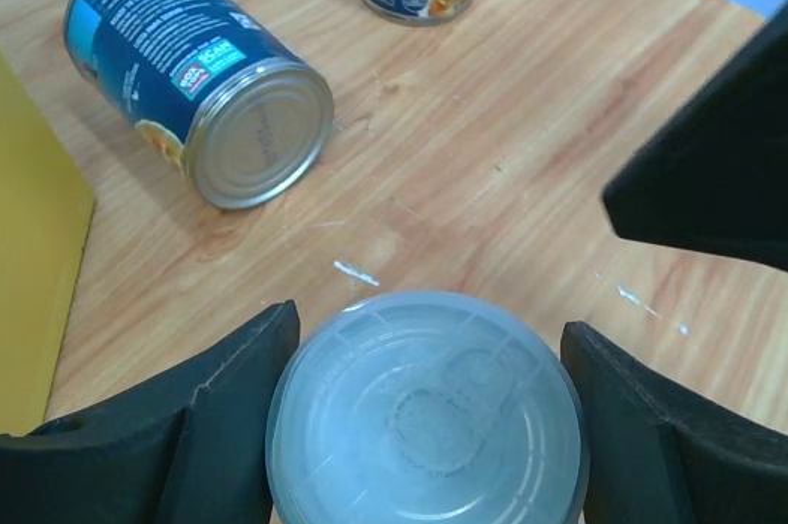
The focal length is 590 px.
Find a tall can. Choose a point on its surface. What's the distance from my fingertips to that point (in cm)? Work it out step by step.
Where the fingertips would meet: at (434, 328), depth ≈ 14.9 cm
Tall can: at (229, 107), depth ≈ 25.3 cm
Forward = object depth - fingertip depth = 25.3 - 14.9 = 10.4 cm
Right of the fingertips ≈ -9.0 cm
Down from the fingertips ≈ -8.3 cm
Distance = sqrt(forward^2 + right^2 + down^2) = sqrt(10.4^2 + (-9.0)^2 + (-8.3)^2) = 16.1 cm
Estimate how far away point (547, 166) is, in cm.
35.1
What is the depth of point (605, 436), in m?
0.10
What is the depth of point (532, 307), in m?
0.30
